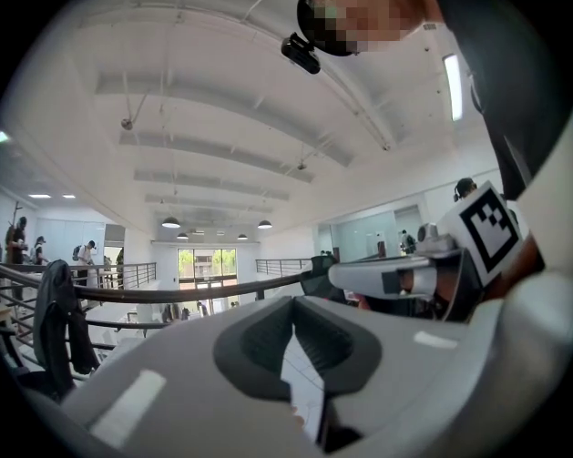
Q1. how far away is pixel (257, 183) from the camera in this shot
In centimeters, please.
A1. 461.8 centimeters

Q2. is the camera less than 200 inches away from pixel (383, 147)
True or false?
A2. True

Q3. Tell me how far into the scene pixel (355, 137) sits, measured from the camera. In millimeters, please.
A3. 2633 millimeters

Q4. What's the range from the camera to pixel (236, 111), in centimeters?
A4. 175.6 centimeters

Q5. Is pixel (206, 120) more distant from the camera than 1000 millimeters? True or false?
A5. True

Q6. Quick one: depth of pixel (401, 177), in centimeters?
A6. 238.7 centimeters

